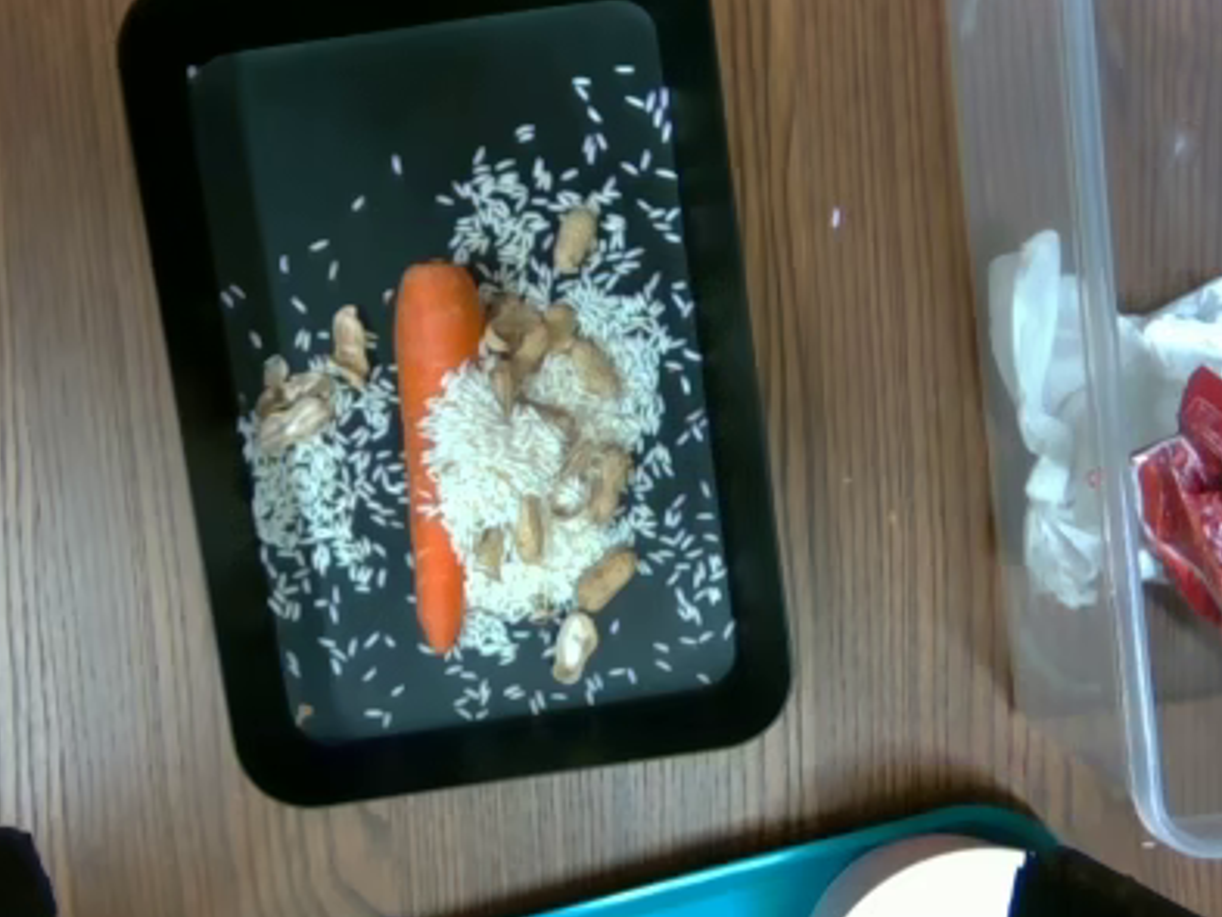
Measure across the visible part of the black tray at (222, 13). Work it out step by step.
Physical span ≈ 20.2 cm
Edges: (178, 400), (744, 319)
Span in the image = √((744 - 178)² + (400 - 319)²) = 572 px
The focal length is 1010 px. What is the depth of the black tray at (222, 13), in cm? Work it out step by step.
Depth = focal length × physical span / span in the image = 1010 × 20.2 / 572 = 35.7 cm
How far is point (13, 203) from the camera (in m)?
0.35
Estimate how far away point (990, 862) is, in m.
0.33
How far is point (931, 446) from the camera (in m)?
0.37
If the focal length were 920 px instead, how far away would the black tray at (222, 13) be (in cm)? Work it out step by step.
Depth = focal length × physical span / span in the image = 920 × 20.2 / 572 = 32.5 cm
